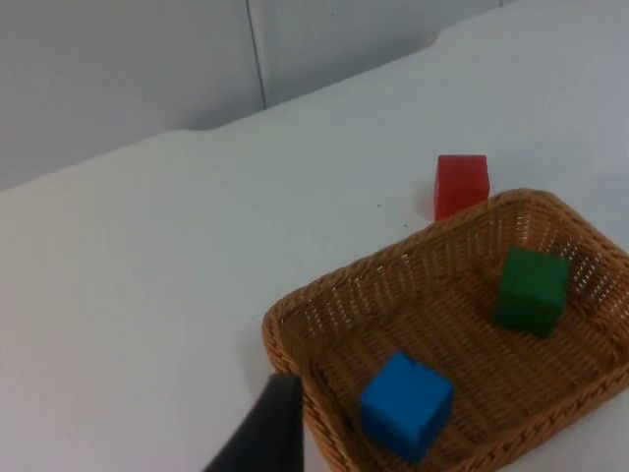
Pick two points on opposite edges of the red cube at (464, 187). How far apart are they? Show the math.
Physical size ≈ 5.1 cm
Edges: (434, 187), (488, 187)
Size in the image = 488 − 434 = 54 px
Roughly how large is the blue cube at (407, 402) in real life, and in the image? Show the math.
Physical size ≈ 6.7 cm
Edges: (380, 444), (429, 369)
Size in the image = √((429 − 380)² + (444 − 369)²) = 90 px
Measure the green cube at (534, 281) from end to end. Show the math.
Physical size ≈ 6.8 cm
Edges: (523, 332), (542, 252)
Size in the image = √((542 − 523)² + (332 − 252)²) = 82 px
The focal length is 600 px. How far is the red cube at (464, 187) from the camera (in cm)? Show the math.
Distance from the camera = focal length × physical size / size in the image = 600 × 5.1 / 54 = 56.7 cm
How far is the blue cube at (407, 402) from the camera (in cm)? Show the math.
Distance from the camera = focal length × physical size / size in the image = 600 × 6.7 / 90 = 44.7 cm
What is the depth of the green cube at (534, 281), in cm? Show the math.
Distance from the camera = focal length × physical size / size in the image = 600 × 6.8 / 82 = 49.8 cm
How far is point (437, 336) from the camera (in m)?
0.518
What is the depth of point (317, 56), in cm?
79.6
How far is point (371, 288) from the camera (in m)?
0.516
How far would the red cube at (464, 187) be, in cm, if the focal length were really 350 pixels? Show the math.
Distance from the camera = focal length × physical size / size in the image = 350 × 5.1 / 54 = 33.1 cm
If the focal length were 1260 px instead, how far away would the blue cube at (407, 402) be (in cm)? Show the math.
Distance from the camera = focal length × physical size / size in the image = 1260 × 6.7 / 90 = 93.8 cm
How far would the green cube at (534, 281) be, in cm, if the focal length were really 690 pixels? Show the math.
Distance from the camera = focal length × physical size / size in the image = 690 × 6.8 / 82 = 57.2 cm
